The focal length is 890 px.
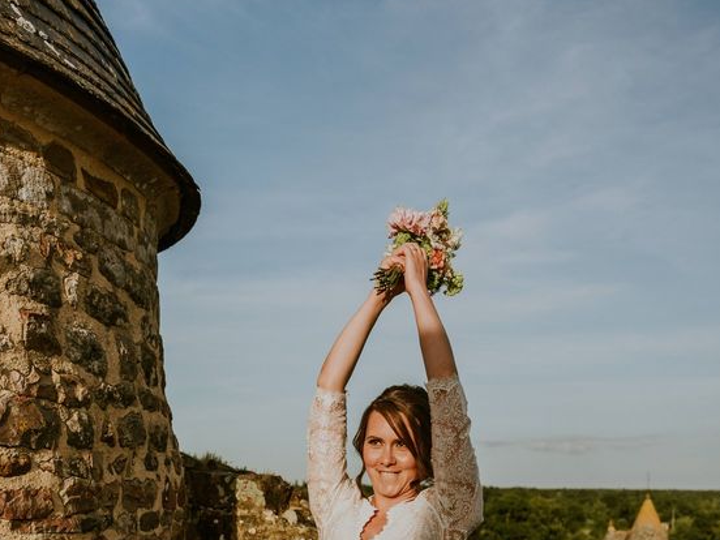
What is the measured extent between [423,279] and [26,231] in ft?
7.38

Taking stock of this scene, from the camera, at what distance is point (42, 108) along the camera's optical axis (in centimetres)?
431

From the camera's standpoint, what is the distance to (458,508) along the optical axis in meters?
2.48

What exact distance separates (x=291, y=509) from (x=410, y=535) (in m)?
3.95

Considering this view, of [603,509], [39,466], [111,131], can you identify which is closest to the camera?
[39,466]

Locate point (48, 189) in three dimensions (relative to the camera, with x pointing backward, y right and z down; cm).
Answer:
(-431, -153, -39)

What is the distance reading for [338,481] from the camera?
8.93ft

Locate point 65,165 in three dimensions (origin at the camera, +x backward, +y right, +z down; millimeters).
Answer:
(-4486, -1500, -536)

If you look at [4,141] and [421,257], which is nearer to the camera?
[421,257]

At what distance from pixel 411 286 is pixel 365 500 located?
67 cm

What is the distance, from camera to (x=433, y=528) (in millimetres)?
2492

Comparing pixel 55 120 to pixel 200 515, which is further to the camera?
pixel 200 515

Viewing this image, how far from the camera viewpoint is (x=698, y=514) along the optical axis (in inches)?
2609

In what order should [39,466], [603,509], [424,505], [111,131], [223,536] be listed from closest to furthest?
[424,505] → [39,466] → [111,131] → [223,536] → [603,509]

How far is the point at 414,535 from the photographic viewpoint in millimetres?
2477

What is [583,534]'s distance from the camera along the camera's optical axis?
55095mm

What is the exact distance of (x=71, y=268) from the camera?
173 inches

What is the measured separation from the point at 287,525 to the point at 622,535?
1621 inches

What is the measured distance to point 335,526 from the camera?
2639 mm

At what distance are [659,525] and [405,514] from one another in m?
41.9

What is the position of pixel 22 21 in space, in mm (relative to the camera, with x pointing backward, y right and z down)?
(-4349, -1672, -1232)

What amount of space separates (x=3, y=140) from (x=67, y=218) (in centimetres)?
50

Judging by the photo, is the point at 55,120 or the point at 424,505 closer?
the point at 424,505
